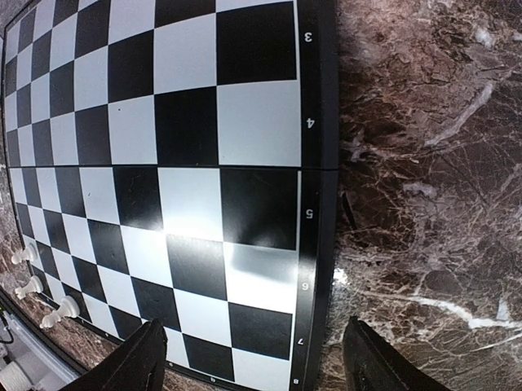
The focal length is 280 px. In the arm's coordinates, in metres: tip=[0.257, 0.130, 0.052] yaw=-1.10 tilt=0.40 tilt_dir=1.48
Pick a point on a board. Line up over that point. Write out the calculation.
Board: at (171, 125)
Going straight down, the gripper lands at: (274, 301)
Gap right in the picture ~ -0.046 m
Gap up in the picture ~ 0.076 m
Picture right, in the arm's axes = (cos(yaw), sin(yaw)) = (cos(-1.10), sin(-1.10)) = (0.454, -0.891)
Picture up, in the arm's axes = (-sin(yaw), cos(yaw)) = (0.891, 0.454)
Move = gap right * picture right + gap up * picture up = -0.046 * (0.454, -0.891) + 0.076 * (0.891, 0.454) = (0.047, 0.075) m
Goal = tip + move = (0.257, 0.130) + (0.047, 0.075) = (0.304, 0.205) m
Distance to move = sqrt(0.047**2 + 0.075**2) = 0.089 m
Lined up to begin with (within 0.02 m)? 0.089 >= 0.02, so no
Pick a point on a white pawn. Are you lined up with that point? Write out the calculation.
White pawn: at (69, 309)
Going straight down, the gripper lands at: (274, 301)
Gap right in the picture ~ -0.165 m
Gap up in the picture ~ -0.057 m
Picture right, in the arm's axes = (cos(yaw), sin(yaw)) = (cos(-1.10), sin(-1.10)) = (0.454, -0.891)
Picture up, in the arm's axes = (-sin(yaw), cos(yaw)) = (0.891, 0.454)
Move = gap right * picture right + gap up * picture up = -0.165 * (0.454, -0.891) + (-0.057) * (0.891, 0.454) = (-0.126, 0.121) m
Goal = tip + move = (0.257, 0.130) + (-0.126, 0.121) = (0.131, 0.251) m
Distance to move = sqrt((-0.126)**2 + 0.121**2) = 0.175 m
Lined up (within 0.02 m)? 0.175 >= 0.02, so no
